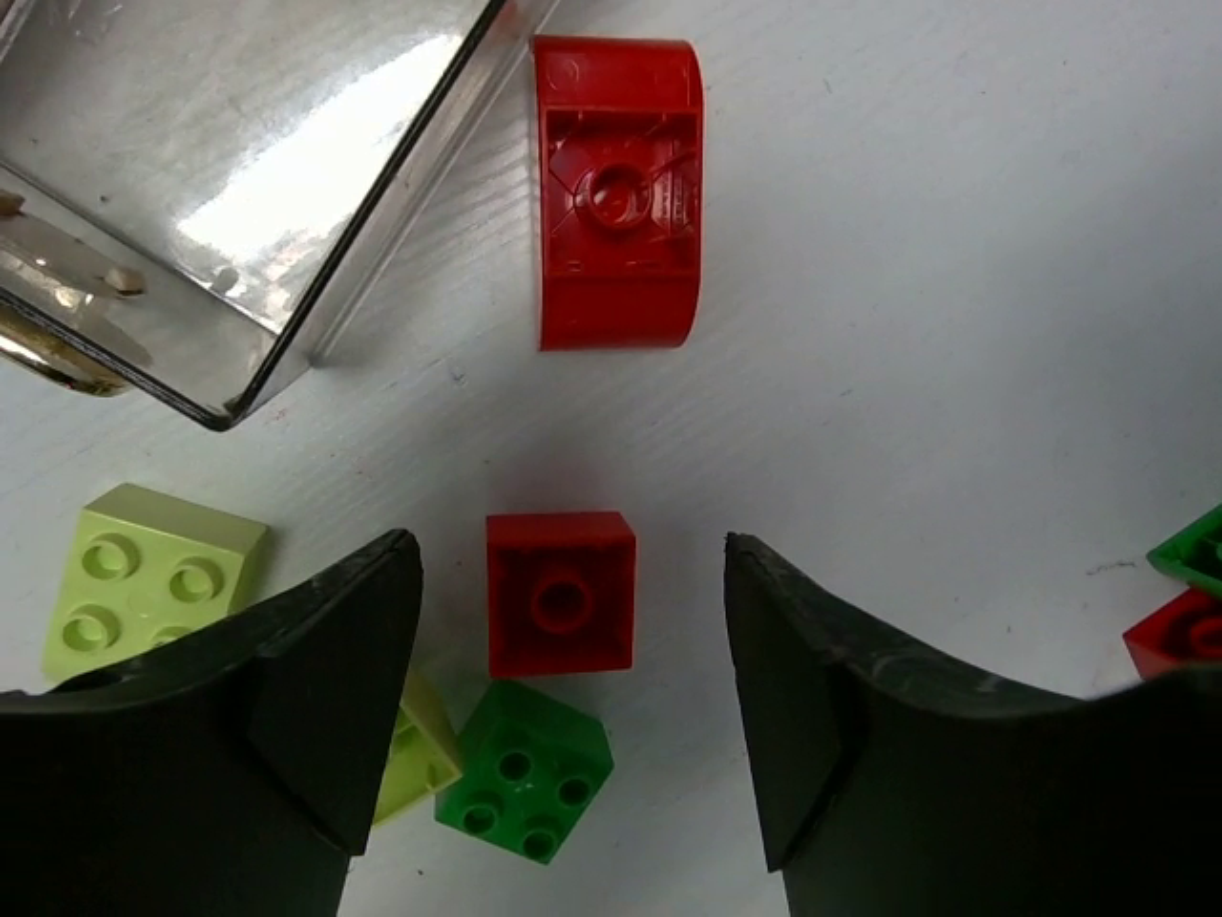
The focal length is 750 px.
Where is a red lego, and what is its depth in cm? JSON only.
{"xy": [621, 104], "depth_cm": 14.1}
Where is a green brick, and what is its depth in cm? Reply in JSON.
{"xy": [537, 755], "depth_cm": 17.2}
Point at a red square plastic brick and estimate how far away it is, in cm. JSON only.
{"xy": [562, 572], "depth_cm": 16.4}
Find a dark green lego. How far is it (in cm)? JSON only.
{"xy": [1190, 554], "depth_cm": 20.8}
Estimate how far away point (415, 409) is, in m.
0.17
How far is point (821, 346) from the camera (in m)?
0.18
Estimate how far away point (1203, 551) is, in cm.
20.8
